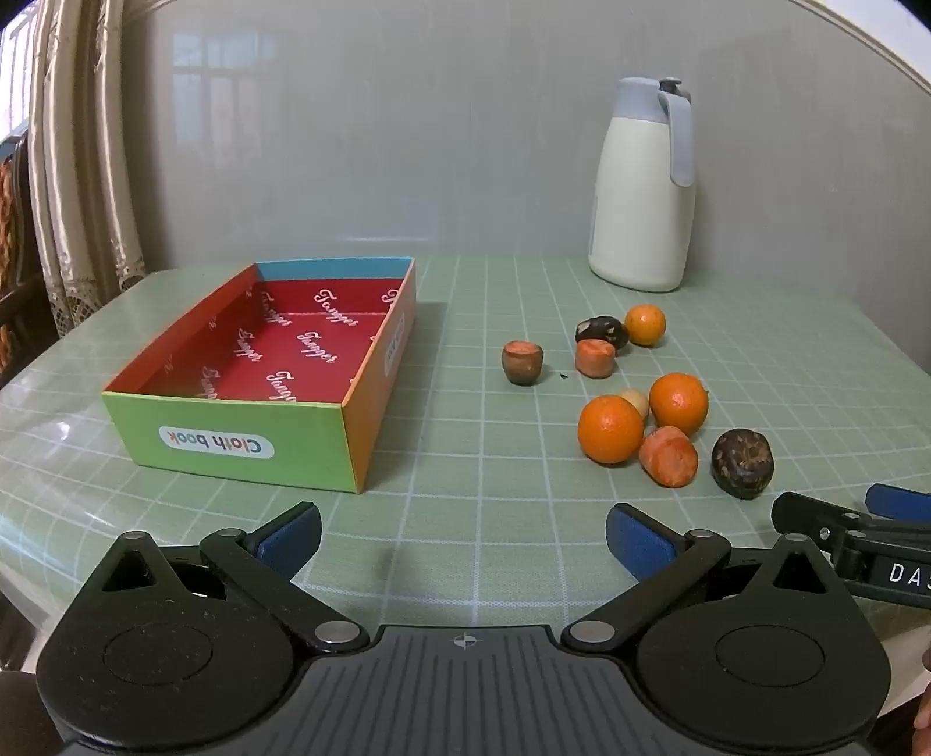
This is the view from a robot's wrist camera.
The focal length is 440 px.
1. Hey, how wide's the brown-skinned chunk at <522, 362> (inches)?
1.1 inches
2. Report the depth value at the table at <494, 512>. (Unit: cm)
21.3 centimeters
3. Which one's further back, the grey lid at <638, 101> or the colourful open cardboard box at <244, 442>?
The grey lid
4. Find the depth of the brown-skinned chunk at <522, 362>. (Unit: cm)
29.6 centimeters
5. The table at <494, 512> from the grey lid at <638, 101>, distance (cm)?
45.5 centimeters
